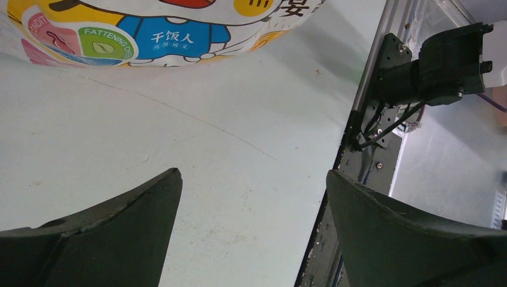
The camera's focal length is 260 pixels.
1. Find the left/right offset of the crinkled bag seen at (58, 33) relative to the tips of the gripper. (in millimetres) No need to be exact.
left 106
2. Robot self-check: advance 20 mm in gripper direction; still short of the crinkled bag? Answer yes or no.
yes
